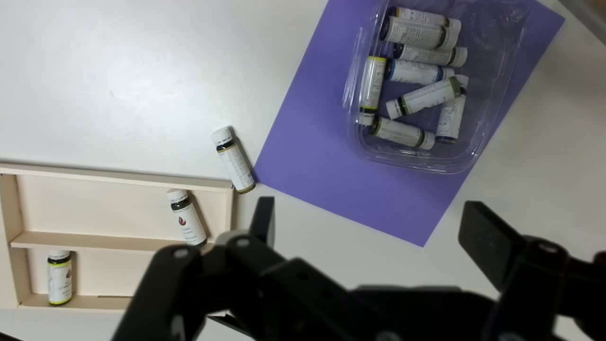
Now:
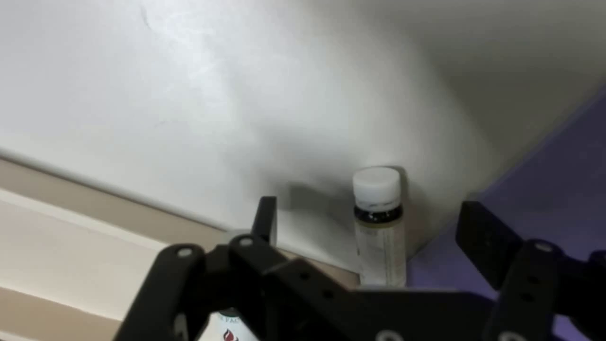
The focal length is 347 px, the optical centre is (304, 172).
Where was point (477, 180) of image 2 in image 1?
[266, 123]
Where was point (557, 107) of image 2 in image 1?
[282, 86]
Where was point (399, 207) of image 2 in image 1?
[232, 140]
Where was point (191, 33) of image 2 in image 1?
[131, 95]
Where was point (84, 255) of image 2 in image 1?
[108, 205]
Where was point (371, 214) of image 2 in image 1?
[221, 146]
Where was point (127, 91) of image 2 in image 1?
[111, 124]
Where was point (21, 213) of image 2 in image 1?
[76, 191]
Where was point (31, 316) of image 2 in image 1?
[90, 241]
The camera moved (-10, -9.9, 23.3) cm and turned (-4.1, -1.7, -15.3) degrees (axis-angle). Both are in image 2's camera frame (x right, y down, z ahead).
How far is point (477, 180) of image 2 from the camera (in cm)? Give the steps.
In image 1: (266, 123)
Lens distortion: small
Without the rotation = (266, 123) rotated by (4.1, 1.7, 15.3) degrees = (294, 91)
Disparity in x = 294 - 477 = -183 px
Pixels from centre = 294 - 304 = -10 px
Depth = (focal length * move right - pixels from centre * move ahead) / disparity = (347 * (-10) - (-10) * 23.3) / (-183) = (-3470 - (-233)) / (-183) = -3237 / (-183) = 17.7 cm
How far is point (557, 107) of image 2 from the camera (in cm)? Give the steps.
In image 1: (282, 86)
Lens distortion: small
Without the rotation = (282, 86) rotated by (4.1, 1.7, 15.3) degrees = (319, 58)
Disparity in x = 319 - 557 = -238 px
Pixels from centre = 319 - 304 = 15 px
Depth = (focal length * move right - pixels from centre * move ahead) / disparity = (347 * (-10) - 15 * 23.3) / (-238) = (-3470 - 349.5) / (-238) = -3819.5 / (-238) = 16.0 cm
